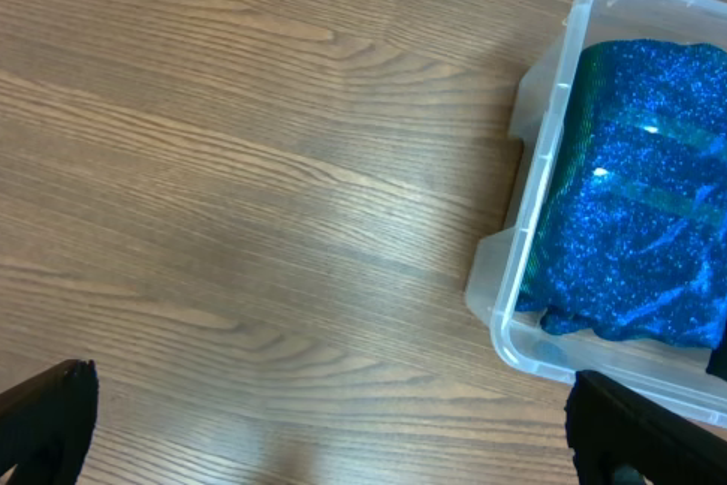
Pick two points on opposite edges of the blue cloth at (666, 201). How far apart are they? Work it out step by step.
Physical size ≈ 20.6 cm
Opposite edges: (632, 337), (707, 45)
Apparent size = √((707 − 632)² + (337 − 45)²) = 301 px
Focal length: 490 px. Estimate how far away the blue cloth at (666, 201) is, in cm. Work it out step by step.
Depth = focal length × physical size ÷ apparent size = 490 × 20.6 ÷ 301 = 33.5 cm
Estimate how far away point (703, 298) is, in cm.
34.2
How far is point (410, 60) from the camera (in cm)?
46.1
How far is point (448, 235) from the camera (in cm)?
45.3
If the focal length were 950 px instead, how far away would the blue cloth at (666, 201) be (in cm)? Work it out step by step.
Depth = focal length × physical size ÷ apparent size = 950 × 20.6 ÷ 301 = 65.0 cm
